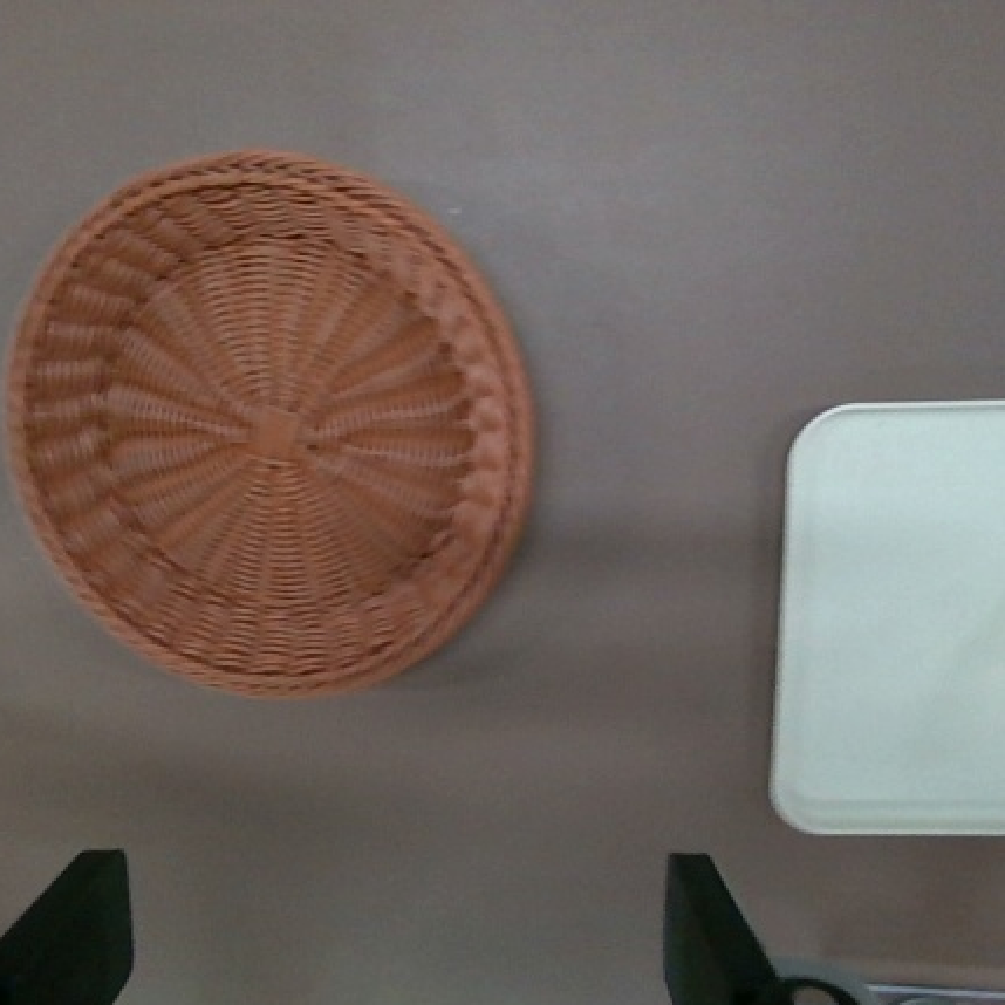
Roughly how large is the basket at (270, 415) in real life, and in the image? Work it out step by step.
Real span ~ 29.1 cm
Edges: (269, 153), (269, 694)
Apparent span = 694 - 153 = 541 px
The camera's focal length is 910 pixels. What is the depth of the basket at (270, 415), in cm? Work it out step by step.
Depth = focal length * real span / apparent span = 910 * 29.1 / 541 = 48.9 cm
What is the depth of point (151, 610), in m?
0.540
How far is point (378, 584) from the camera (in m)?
0.545
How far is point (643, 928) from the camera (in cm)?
60.6
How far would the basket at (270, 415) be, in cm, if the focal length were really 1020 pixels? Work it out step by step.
Depth = focal length * real span / apparent span = 1020 * 29.1 / 541 = 54.9 cm
